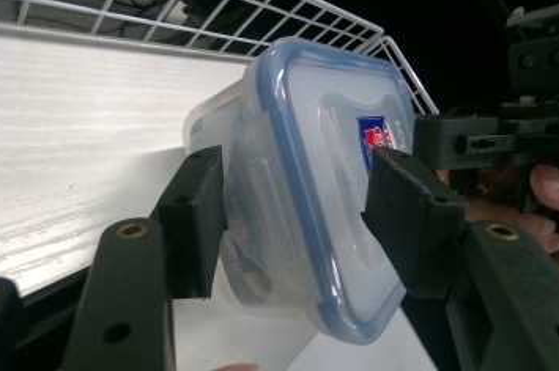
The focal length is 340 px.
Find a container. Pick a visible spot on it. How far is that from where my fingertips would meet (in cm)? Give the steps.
Where the fingertips would meet: pixel (305, 202), depth: about 11.2 cm
Container: pixel (317, 106), depth: about 10.6 cm
Ahead = object depth - fingertip depth = 10.6 - 11.2 = -0.6 cm
Right of the fingertips: about 0.3 cm
Down from the fingertips: about -3.0 cm
Straight-line distance = sqrt(ahead^2 + right^2 + down^2) = sqrt((-0.6)^2 + 0.3^2 + (-3.0)^2) = 3.1 cm
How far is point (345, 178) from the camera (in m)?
0.111
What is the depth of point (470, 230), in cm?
7.1
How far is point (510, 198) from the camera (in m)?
0.209
